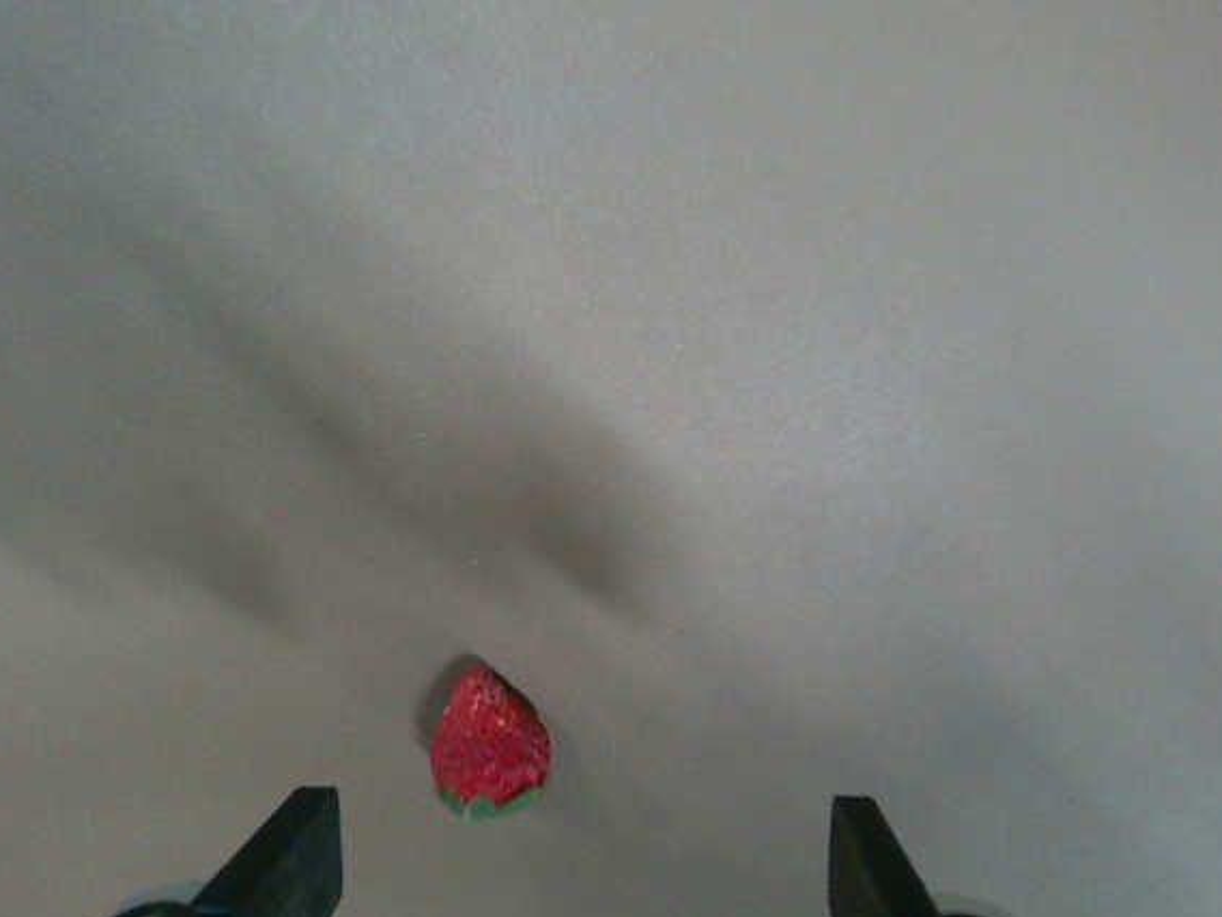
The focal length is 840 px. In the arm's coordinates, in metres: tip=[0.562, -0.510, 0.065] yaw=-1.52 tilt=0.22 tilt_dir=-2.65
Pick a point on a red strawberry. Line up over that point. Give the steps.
Red strawberry: pixel (491, 743)
Spot straight below the gripper: (577, 679)
Error right in the image ~ -0.023 m
Error up in the image ~ -0.008 m
Image right, in the arm's axes = (cos(yaw), sin(yaw)) = (cos(-1.52), sin(-1.52)) = (0.051, -0.999)
Image up, in the arm's axes = (-sin(yaw), cos(yaw)) = (0.999, 0.051)
Move = error right * image right + error up * image up = -0.023 * (0.051, -0.999) + (-0.008) * (0.999, 0.051) = (-0.009, 0.023) m
Goal = tip + move = (0.562, -0.510) + (-0.009, 0.023) = (0.553, -0.487) m
Length of the move = sqrt((-0.009)**2 + 0.023**2) = 0.025 m
Lined up before moving (within 0.02 m)? 0.025 >= 0.02, so no
